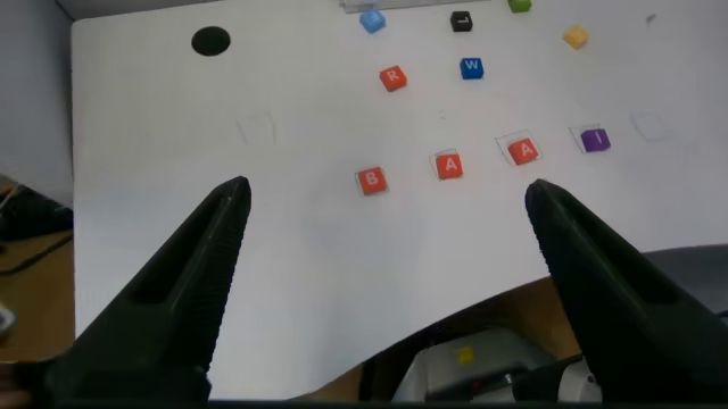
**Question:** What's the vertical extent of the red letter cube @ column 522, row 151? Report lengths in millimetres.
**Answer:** 15

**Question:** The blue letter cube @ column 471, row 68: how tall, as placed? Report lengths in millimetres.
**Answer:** 17

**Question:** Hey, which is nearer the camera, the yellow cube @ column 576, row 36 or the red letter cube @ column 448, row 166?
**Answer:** red letter cube

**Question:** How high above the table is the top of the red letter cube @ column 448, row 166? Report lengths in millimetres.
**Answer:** 15

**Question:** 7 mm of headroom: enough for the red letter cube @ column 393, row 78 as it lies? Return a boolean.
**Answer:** false

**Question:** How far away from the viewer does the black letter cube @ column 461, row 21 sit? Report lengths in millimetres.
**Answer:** 593

